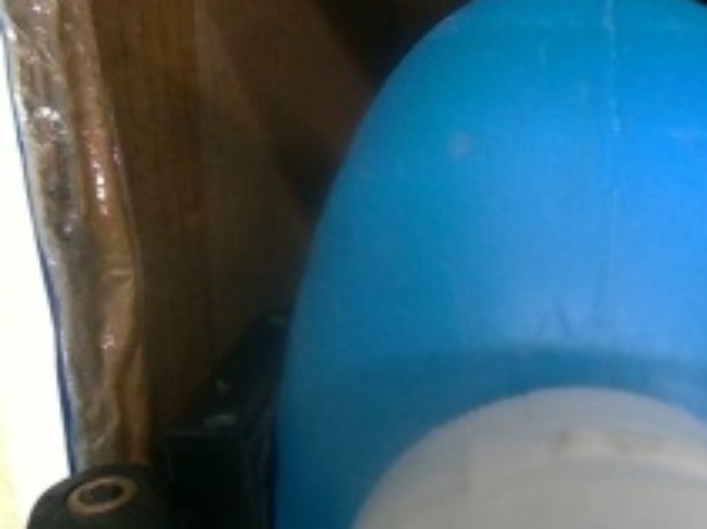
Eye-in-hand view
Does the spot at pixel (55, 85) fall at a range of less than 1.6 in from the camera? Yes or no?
No

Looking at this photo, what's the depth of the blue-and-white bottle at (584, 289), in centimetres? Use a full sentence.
Seen from the camera, the blue-and-white bottle at (584, 289) lies at a depth of 6.4 cm.

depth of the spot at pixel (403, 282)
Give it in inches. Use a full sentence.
From where the picture was taken, the spot at pixel (403, 282) is about 2.8 in away.

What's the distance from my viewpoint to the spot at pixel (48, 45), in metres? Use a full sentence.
The range from the camera to the spot at pixel (48, 45) is 0.068 m.

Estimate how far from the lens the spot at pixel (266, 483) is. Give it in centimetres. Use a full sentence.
In camera coordinates, the spot at pixel (266, 483) has a depth of 7.9 cm.

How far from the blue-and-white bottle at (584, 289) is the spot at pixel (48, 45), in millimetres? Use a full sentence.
The 3D distance between the spot at pixel (48, 45) and the blue-and-white bottle at (584, 289) comes to 52 mm.

